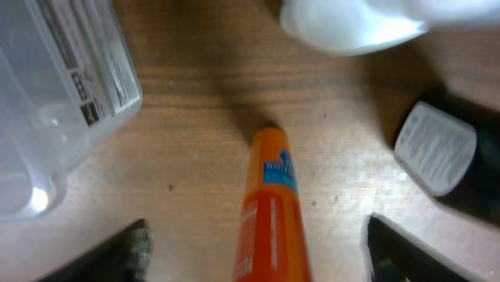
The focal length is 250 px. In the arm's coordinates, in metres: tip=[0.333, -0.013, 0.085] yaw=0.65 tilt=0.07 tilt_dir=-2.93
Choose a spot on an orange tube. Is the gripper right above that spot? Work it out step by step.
Orange tube: pixel (269, 204)
Where the gripper would land: (247, 233)
Error right in the image ≈ 0.008 m
Error up in the image ≈ 0.005 m
Image right, in the arm's axes = (cos(yaw), sin(yaw)) = (cos(0.65), sin(0.65)) = (0.796, 0.605)
Image up, in the arm's axes = (-sin(yaw), cos(yaw)) = (-0.605, 0.796)
Move = error right × image right + error up × image up = 0.008 × (0.796, 0.605) + 0.005 × (-0.605, 0.796) = (0.003, 0.009) m
Target = tip + move = (0.333, -0.013) + (0.003, 0.009) = (0.336, -0.004) m
Distance to move = √(0.003² + 0.009²) = 0.009 m
Lined up (within 0.02 m)? 0.009 < 0.02, so yes
